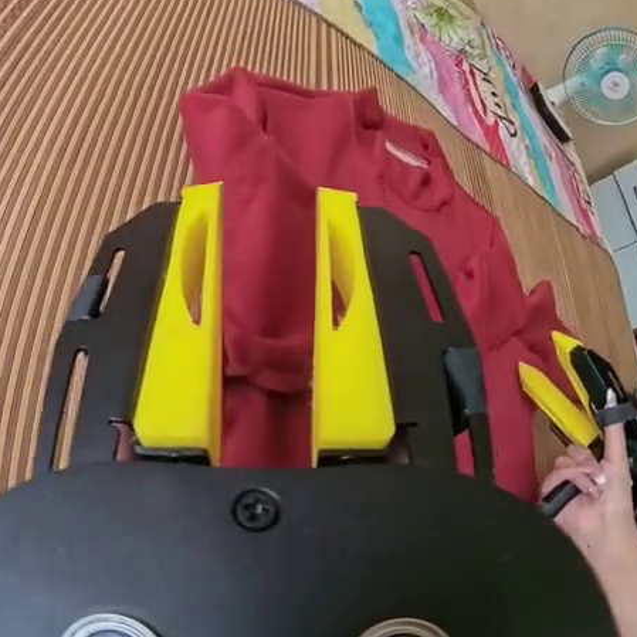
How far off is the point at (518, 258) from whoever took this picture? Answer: Close to 69 cm.
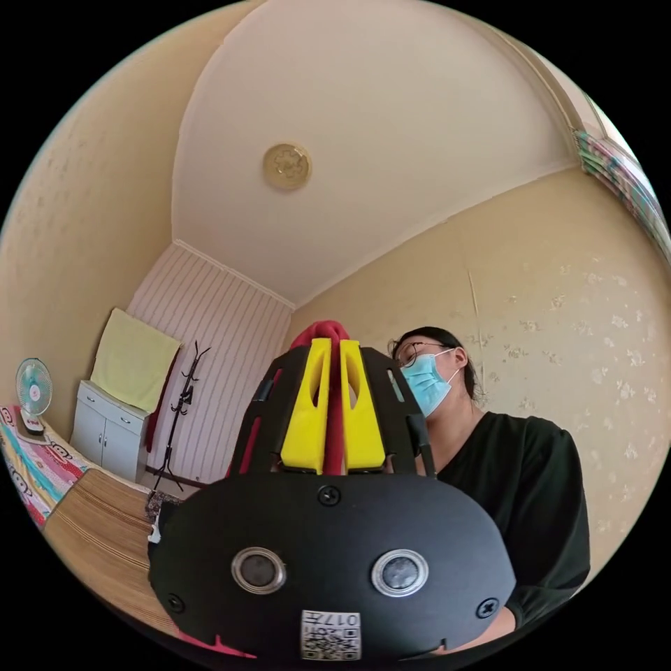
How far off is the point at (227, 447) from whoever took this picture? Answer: Close to 231 cm.
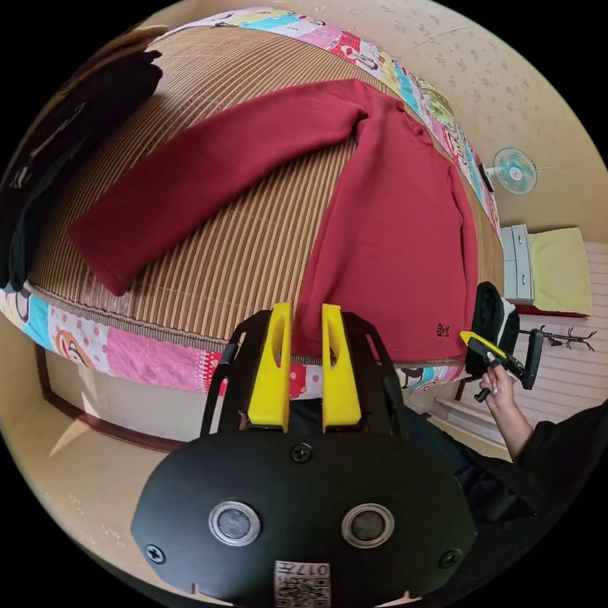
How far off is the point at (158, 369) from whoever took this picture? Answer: Close to 17 cm.
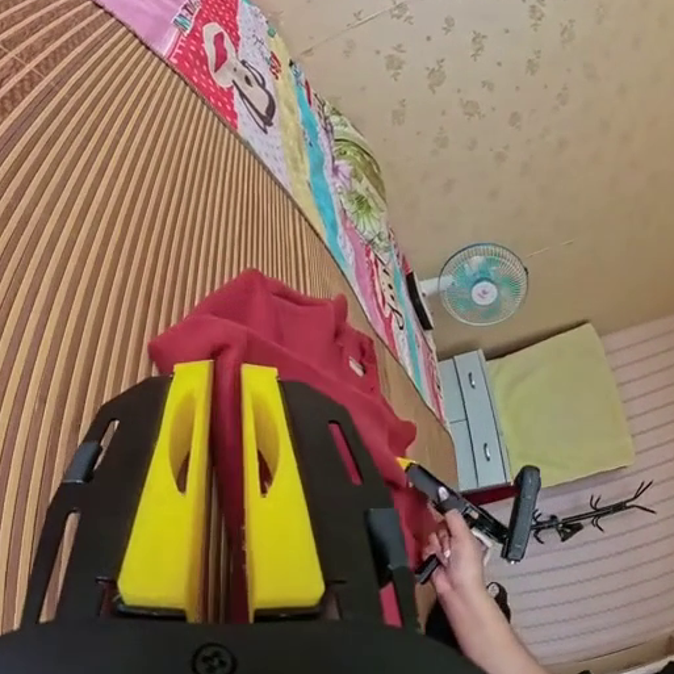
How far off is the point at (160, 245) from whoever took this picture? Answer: Close to 21 cm.
